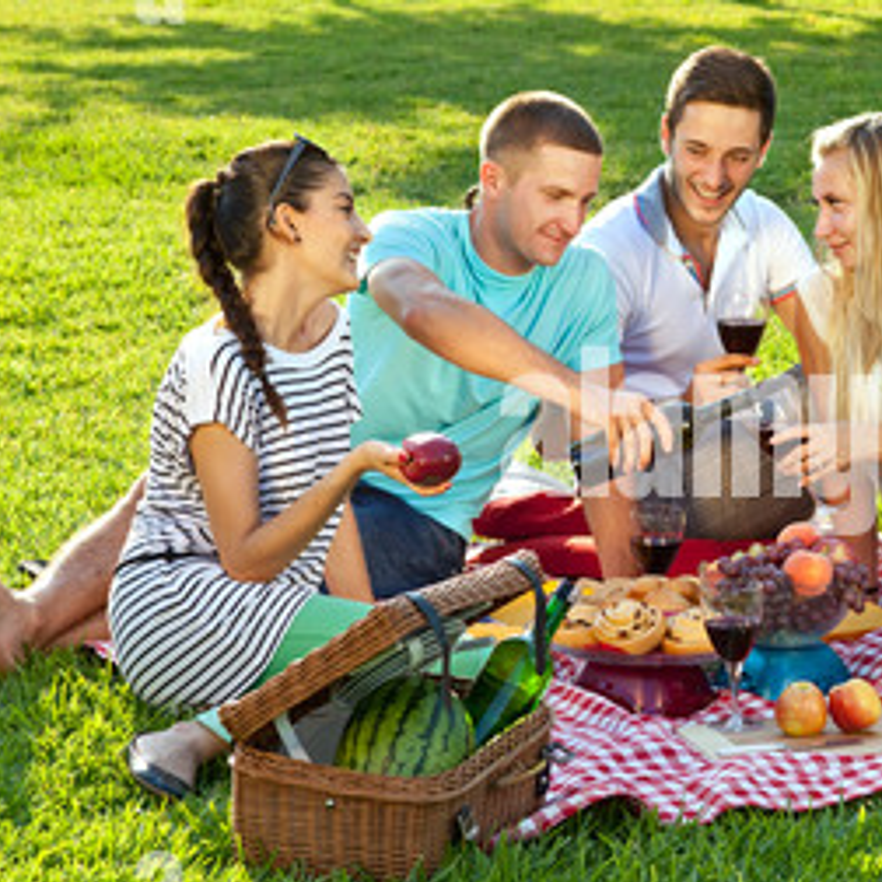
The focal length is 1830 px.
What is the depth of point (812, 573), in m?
4.47
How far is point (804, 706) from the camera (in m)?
4.32
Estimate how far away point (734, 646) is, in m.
4.18
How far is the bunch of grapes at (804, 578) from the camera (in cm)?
454.3
